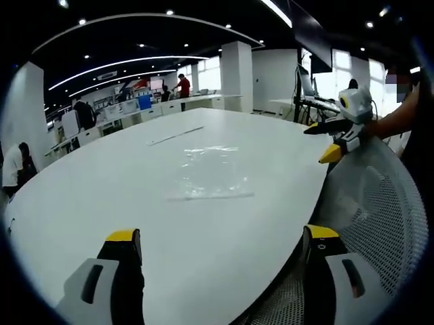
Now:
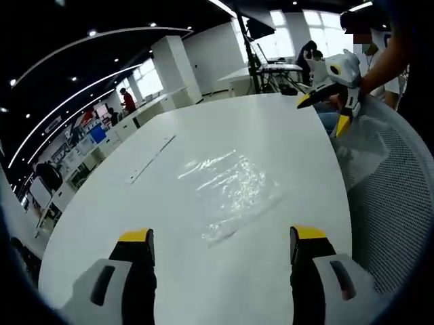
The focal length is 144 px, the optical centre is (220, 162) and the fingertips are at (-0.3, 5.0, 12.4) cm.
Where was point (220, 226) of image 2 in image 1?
[185, 193]
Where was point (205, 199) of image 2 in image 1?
[186, 174]
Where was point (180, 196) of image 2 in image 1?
[175, 165]
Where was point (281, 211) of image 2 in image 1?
[242, 203]
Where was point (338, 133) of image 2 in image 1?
[323, 157]
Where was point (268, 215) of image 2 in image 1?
[229, 201]
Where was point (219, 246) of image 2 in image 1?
[176, 204]
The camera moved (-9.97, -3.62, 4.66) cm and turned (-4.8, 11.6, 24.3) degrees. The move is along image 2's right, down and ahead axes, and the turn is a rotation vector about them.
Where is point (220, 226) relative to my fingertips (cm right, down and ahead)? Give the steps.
Match in image 1: (185, 193)
Lens distortion: small
With the camera's turn undone = (185, 193) rotated by (4.8, -11.6, -24.3) degrees = (169, 201)
Shift in x = 169 - 220 = -51 px
Pixels from centre = 169 - 220 = -51 px
Depth = (focal length × move right - pixels from centre × move ahead) / shift = (144 × (-9.97) - (-51) × 4.66) / (-51) = (-1435.68 - (-237.66)) / (-51) = -1198.02 / (-51) = 23.5 cm
Right of the camera ≈ 0.0 cm
Down from the camera ≈ 11.2 cm
From the fingertips = (right, down, depth) - fingertips = (0.0, 11.2, 23.5) - (-0.3, 5.0, 12.4) = (0.3, 6.2, 11.1) cm
If I closed now, would that point be between the fingertips? no
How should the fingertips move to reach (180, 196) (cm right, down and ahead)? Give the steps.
Match in image 1: (175, 165)
Lens distortion: small
With the camera's turn undone = (175, 165) rotated by (4.8, -11.6, -24.3) degrees = (145, 179)
Shift in x = 145 - 180 = -35 px
Pixels from centre = 145 - 220 = -75 px
Depth = (focal length × move right - pixels from centre × move ahead) / shift = (144 × (-9.97) - (-75) × 4.66) / (-35) = (-1435.68 - (-349.5)) / (-35) = -1086.18 / (-35) = 31.0 cm
Right of the camera ≈ -9.1 cm
Down from the camera ≈ 7.6 cm
From the fingertips = (right, down, depth) - fingertips = (-9.1, 7.6, 31.0) - (-0.3, 5.0, 12.4) = (-8.8, 2.6, 18.6) cm
If I closed now, would that point be between the fingertips? no
